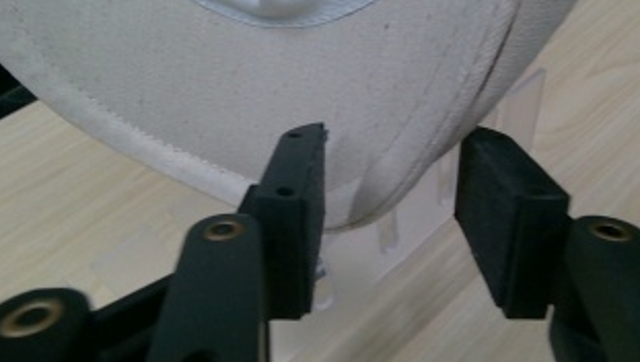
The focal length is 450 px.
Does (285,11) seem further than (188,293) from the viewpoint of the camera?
Yes

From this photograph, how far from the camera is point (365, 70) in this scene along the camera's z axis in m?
0.141

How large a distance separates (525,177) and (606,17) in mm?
333

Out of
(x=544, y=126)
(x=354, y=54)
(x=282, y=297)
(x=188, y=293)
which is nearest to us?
(x=188, y=293)

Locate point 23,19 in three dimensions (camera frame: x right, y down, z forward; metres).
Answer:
(-0.119, -0.065, 0.189)

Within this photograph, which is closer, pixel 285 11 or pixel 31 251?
pixel 285 11

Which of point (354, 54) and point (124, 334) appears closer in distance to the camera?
point (124, 334)

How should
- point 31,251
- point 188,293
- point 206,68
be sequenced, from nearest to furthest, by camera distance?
point 188,293 → point 206,68 → point 31,251

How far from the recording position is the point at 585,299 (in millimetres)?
65

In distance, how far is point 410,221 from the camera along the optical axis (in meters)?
0.216

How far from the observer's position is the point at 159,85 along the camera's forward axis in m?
0.183

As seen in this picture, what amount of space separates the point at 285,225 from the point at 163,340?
0.098 feet

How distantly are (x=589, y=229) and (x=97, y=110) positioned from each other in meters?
0.180

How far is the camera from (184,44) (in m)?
0.181

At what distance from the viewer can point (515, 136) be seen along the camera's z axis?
0.236 m

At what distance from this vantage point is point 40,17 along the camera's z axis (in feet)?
0.619

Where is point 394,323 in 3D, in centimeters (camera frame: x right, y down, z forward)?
(3.7, 7.1, 22.1)

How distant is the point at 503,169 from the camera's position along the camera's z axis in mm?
83

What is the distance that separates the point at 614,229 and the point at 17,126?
17.82 inches

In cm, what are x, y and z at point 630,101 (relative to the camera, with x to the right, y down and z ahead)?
(20.3, -5.1, 27.0)

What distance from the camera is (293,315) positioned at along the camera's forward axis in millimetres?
85

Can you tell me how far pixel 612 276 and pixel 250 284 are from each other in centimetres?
5.1

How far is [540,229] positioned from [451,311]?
0.510 feet
